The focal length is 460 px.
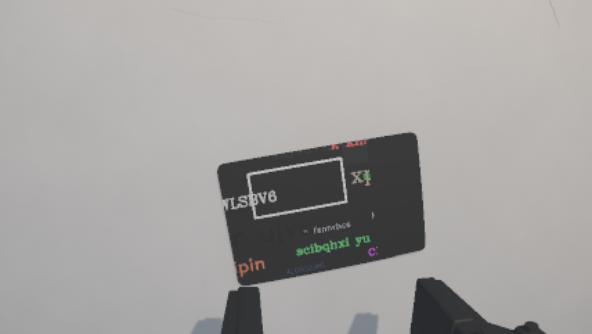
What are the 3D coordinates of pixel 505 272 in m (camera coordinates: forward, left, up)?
(0.212, -0.107, -0.051)

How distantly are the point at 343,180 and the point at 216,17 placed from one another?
0.09m

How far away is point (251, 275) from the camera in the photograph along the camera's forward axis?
0.19 metres

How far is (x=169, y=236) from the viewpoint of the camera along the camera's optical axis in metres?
0.18

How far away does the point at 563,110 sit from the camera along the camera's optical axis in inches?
8.00

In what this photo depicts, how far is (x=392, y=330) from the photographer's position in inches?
8.17

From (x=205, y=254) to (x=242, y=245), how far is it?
0.054 feet

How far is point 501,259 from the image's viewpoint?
0.690 feet

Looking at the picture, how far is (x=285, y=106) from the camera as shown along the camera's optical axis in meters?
0.18

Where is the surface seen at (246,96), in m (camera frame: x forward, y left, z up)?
(0.181, 0.019, 0.028)

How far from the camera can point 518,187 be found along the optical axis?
0.20 meters

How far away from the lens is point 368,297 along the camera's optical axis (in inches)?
7.97

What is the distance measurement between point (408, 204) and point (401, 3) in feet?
0.28
